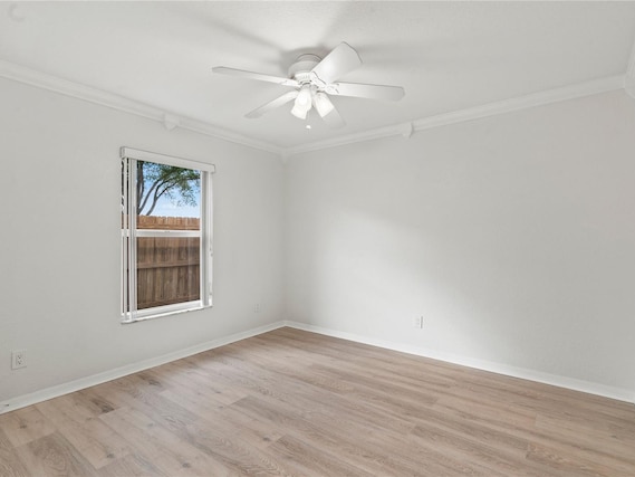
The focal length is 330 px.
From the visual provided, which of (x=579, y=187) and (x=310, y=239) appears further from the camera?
(x=310, y=239)

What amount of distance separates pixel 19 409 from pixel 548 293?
4126mm

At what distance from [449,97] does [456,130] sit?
1.49 feet

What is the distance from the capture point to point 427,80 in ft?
8.41

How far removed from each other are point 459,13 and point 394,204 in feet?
6.76

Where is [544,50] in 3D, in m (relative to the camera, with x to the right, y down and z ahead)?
(1.46, -1.21, 2.10)

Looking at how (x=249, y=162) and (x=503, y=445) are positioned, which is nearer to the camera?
(x=503, y=445)

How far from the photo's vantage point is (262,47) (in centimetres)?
215

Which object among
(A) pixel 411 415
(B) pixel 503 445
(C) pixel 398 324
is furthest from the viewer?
(C) pixel 398 324

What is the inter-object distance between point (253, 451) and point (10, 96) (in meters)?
2.95

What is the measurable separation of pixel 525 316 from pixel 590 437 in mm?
1011

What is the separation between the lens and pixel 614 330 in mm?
2469

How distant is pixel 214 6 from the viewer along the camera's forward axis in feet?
5.86

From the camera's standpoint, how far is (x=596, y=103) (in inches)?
99.2

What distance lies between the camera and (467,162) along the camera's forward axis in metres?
3.17

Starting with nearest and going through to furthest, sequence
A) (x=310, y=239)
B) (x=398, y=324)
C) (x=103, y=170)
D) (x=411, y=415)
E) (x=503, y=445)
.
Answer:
(x=503, y=445) → (x=411, y=415) → (x=103, y=170) → (x=398, y=324) → (x=310, y=239)

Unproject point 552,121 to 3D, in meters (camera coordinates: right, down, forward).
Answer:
(1.97, -0.98, 2.71)

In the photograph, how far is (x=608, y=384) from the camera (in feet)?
8.20

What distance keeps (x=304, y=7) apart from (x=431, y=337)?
3031 millimetres

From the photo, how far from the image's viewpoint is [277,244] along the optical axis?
180 inches

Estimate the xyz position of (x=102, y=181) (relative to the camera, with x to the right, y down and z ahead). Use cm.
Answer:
(-184, -49, 295)

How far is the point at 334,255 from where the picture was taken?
418 cm

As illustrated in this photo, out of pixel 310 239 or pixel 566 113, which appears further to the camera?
pixel 310 239
